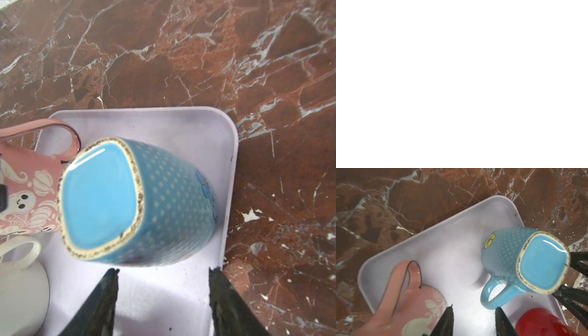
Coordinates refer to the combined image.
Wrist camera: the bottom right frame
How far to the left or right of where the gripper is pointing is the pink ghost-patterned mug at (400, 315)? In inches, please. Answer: Left: 2.7 in.
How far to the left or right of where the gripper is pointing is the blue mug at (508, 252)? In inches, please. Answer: Right: 1.3 in.
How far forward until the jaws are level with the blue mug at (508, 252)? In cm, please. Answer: 4.0 cm.
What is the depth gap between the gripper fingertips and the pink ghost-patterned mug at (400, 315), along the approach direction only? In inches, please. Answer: 0.3 in.
